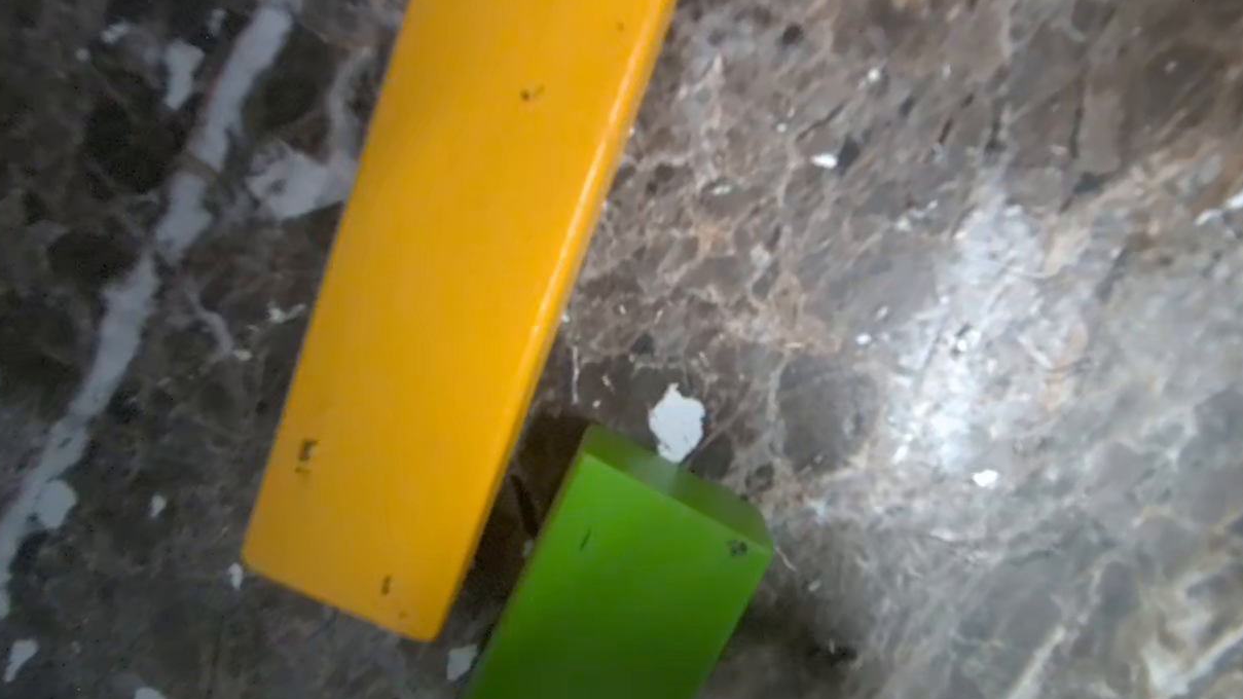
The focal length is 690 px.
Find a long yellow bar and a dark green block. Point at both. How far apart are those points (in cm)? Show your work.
Long yellow bar: pixel (525, 47), depth: about 8.4 cm
Dark green block: pixel (649, 557), depth: about 9.3 cm
Offset across the image: about 6.2 cm
Depth offset = 9.3 - 8.4 = 0.9 cm
Straight-line distance = sqrt(offset across the image^2 + depth offset^2) = sqrt(6.2^2 + 0.9^2) = 6.3 cm
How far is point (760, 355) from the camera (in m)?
0.104
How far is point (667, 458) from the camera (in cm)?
10.7
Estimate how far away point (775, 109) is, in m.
0.098
